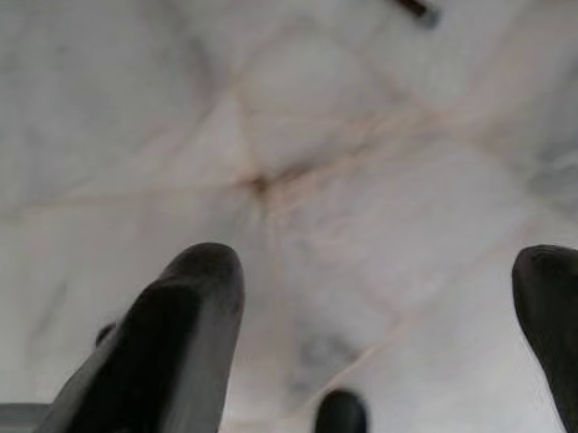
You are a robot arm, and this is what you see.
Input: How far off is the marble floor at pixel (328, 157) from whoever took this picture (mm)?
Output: 664
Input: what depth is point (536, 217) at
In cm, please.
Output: 60.8
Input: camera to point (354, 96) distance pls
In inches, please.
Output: 26.4
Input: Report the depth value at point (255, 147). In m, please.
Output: 0.695
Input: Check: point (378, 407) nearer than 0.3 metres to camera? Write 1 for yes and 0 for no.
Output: 0
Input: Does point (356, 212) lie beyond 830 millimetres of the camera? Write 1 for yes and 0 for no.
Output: 0
